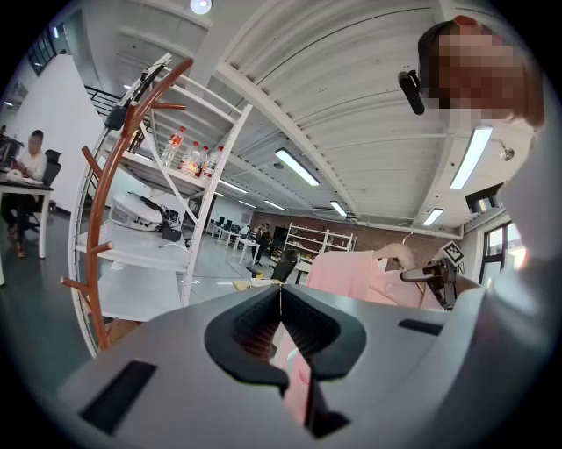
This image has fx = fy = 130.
Pixel (339, 118) sits 140 centimeters from the camera.
In camera coordinates, pixel (254, 124) has a depth of 193 centimeters.
The camera depth at pixel (370, 114) is 115 centimeters.
